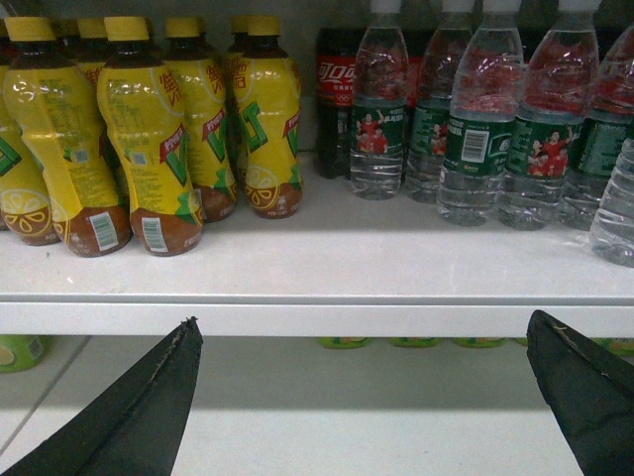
- Does the TCP fall short of the bottle at [140, 96] after 49 cm along its heading? Yes or no?
= No.
- What's the left-right and up-down distance between where the gripper is pointing and the bottle at [140, 96] (centimeters)? No need to be exact.
= left by 15, up by 1
